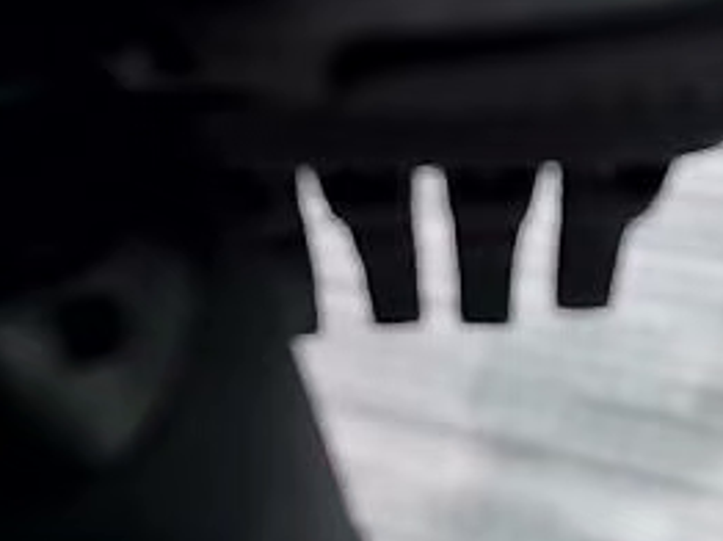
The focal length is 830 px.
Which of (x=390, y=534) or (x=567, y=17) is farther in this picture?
(x=390, y=534)

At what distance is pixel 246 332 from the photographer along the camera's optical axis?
0.083 m

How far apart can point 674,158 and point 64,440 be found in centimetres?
5.8

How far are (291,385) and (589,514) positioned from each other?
52.8cm

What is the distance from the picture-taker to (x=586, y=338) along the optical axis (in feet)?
1.975

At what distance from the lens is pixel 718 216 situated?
0.598 metres

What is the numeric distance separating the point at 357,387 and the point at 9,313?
583 millimetres

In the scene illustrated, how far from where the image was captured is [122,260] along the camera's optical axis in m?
0.074

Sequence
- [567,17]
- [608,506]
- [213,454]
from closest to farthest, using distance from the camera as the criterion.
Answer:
1. [567,17]
2. [213,454]
3. [608,506]

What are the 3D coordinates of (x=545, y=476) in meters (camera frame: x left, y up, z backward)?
(-0.133, -0.151, -0.579)

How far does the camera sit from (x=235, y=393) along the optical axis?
8.2 centimetres

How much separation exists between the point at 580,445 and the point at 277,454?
0.531m

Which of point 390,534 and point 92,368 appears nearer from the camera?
point 92,368

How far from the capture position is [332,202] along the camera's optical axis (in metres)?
0.096

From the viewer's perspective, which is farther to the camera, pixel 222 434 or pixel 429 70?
pixel 222 434

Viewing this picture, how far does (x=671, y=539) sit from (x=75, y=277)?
1.833ft

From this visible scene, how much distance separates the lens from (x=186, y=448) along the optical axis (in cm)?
7.9

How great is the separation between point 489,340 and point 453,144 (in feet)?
1.856

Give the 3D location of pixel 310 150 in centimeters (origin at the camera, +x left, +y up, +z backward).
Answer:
(0.4, 1.0, -7.3)

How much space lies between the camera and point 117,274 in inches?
2.91

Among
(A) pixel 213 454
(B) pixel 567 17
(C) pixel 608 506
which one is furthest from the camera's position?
(C) pixel 608 506

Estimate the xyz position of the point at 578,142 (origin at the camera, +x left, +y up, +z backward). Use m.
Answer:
(-0.018, 0.011, -0.068)

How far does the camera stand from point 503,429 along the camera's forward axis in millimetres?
600
